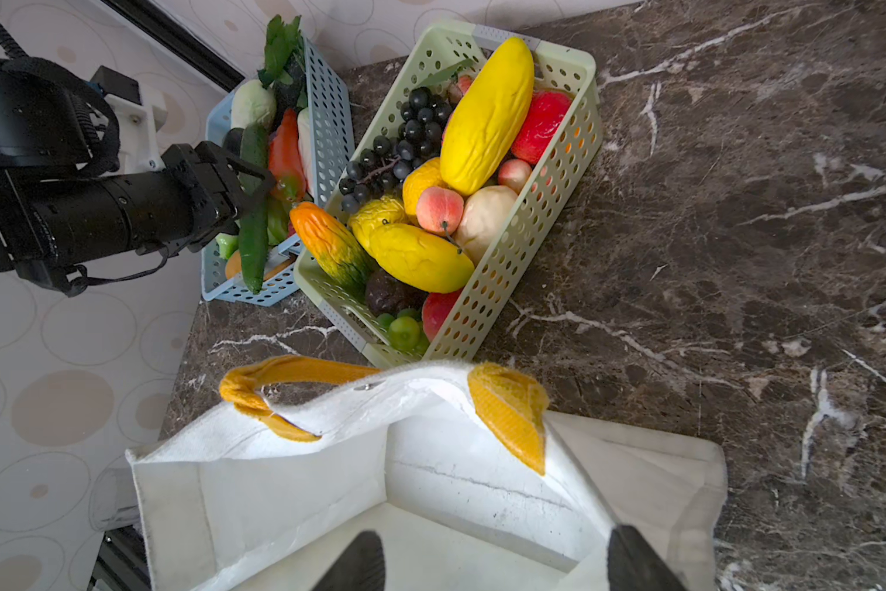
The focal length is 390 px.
the orange-green gourd at column 330, row 245 L/R of the gripper ... left
gripper lateral delta to the green basket at column 519, row 245 ... right 2.4 cm
the green basket at column 519, row 245 approach depth from fingertips ... 27.7 cm
the orange-green gourd at column 330, row 245 forward separation from the gripper tips along the tool axis ... 31.7 cm
